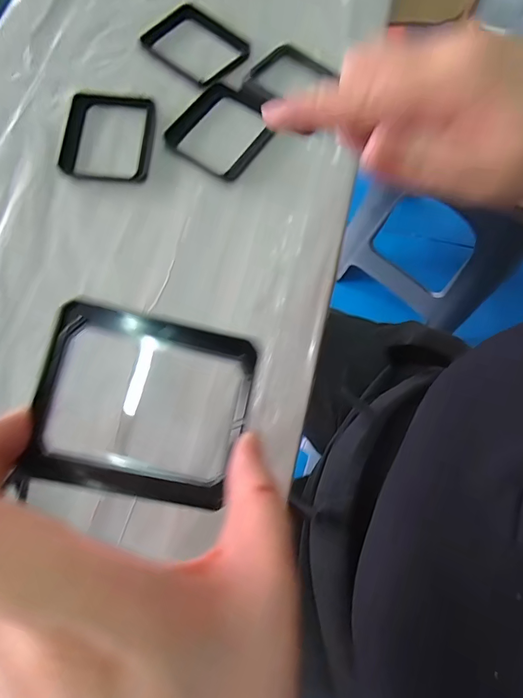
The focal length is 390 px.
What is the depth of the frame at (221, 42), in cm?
34.5
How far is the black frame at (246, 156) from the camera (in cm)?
32.3
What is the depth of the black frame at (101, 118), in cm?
31.4
